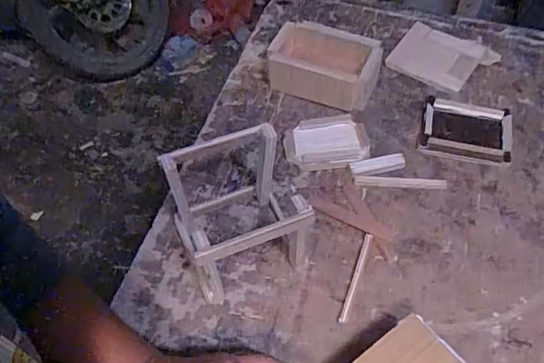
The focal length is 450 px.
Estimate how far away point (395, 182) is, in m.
0.582
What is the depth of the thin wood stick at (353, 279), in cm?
51.7
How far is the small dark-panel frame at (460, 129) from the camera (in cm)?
62.3
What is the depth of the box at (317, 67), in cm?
65.4
